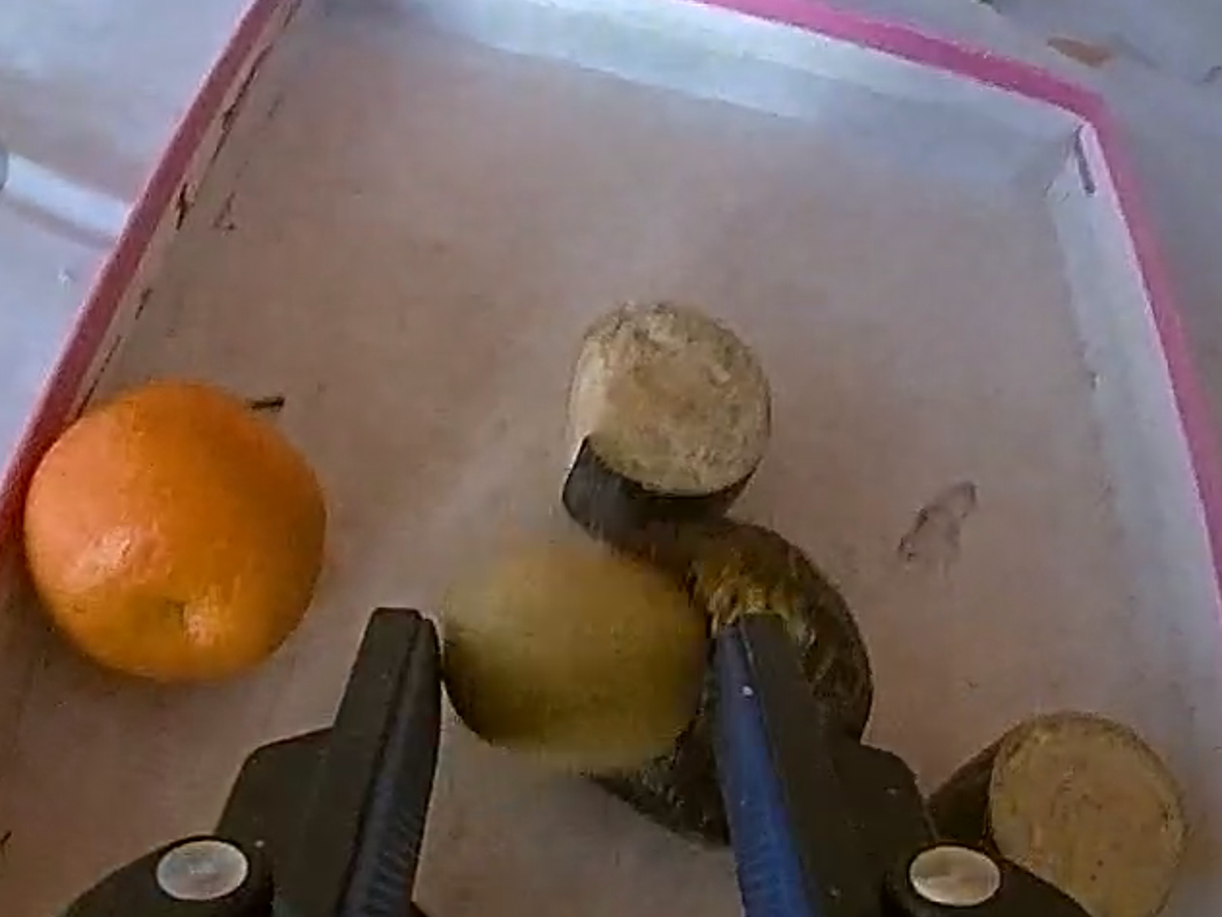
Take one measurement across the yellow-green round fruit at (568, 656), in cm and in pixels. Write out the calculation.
True size: about 2.4 cm
Edges: (533, 758), (607, 548)
Apparent size = sqrt((607 - 533)^2 + (758 - 548)^2) = 223 px
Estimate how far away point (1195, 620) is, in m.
0.180
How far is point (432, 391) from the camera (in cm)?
20.1
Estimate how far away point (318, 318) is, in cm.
20.5
